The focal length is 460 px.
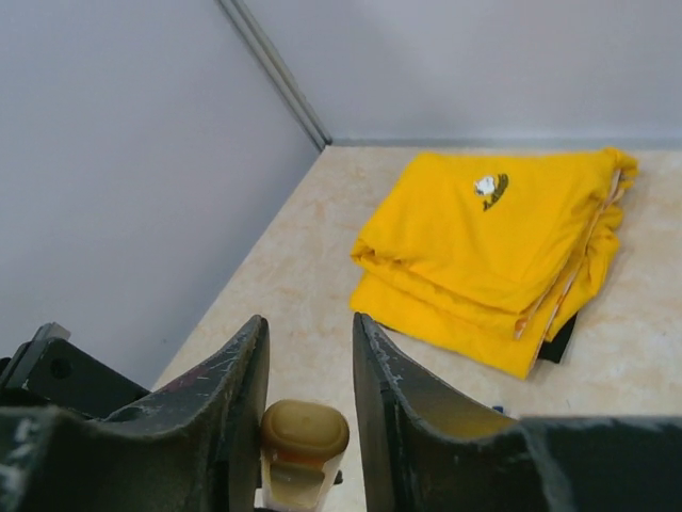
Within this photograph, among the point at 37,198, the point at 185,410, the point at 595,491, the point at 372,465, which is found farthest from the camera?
the point at 37,198

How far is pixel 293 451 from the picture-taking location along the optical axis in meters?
0.116

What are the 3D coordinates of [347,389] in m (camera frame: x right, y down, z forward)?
(0.008, 0.165, 0.569)

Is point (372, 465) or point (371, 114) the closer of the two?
point (372, 465)

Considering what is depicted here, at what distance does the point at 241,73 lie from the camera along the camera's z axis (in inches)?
32.94

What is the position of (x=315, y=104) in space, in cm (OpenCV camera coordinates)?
(-5.0, -30.1, 91.3)

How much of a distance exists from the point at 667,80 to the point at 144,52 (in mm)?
712

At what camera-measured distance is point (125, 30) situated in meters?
0.682

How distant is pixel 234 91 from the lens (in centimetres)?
83.3

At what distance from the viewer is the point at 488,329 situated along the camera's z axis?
0.493 metres

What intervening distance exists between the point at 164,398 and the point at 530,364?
0.445 meters

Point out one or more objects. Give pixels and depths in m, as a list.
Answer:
- folded yellow cloth (501, 245): 0.540 m

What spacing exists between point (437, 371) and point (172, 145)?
55.9 cm

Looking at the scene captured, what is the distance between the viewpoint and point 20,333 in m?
0.647

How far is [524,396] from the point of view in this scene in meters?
0.466

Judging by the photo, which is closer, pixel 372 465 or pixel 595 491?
pixel 595 491

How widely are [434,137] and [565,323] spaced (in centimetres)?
43.3

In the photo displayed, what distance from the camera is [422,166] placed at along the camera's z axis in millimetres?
649
